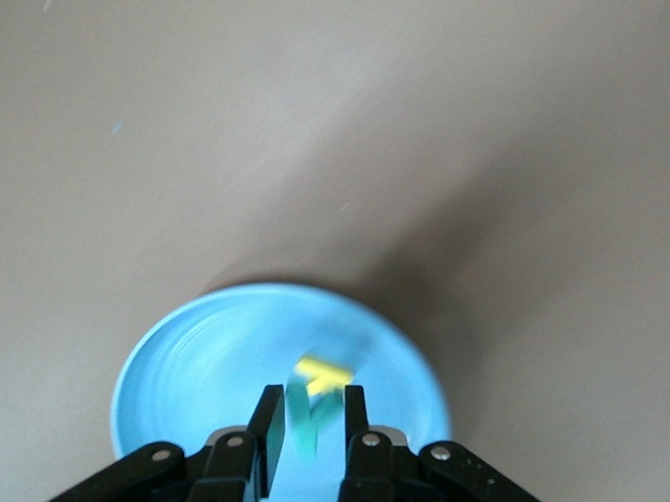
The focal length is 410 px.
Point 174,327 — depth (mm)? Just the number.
227
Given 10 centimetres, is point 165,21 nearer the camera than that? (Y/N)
N
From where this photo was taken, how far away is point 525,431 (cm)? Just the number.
25.4
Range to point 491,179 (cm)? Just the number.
21.7
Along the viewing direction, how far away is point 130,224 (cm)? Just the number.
23.2
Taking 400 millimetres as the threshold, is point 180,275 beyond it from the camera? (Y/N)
N
